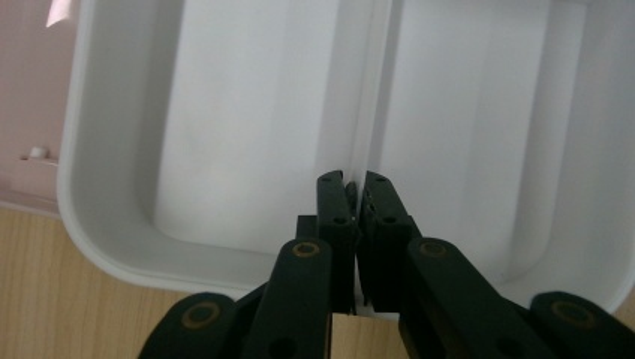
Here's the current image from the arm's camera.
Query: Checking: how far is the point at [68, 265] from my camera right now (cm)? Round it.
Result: 26 cm, roughly.
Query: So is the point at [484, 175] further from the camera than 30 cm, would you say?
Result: Nope
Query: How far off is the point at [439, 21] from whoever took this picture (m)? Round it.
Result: The camera is 0.17 m from the point at [439, 21].
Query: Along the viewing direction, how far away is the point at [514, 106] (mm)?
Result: Somewhere near 171 mm.
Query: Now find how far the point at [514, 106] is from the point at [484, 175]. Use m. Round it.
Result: They're about 0.04 m apart.
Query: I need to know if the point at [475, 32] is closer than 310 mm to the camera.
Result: Yep
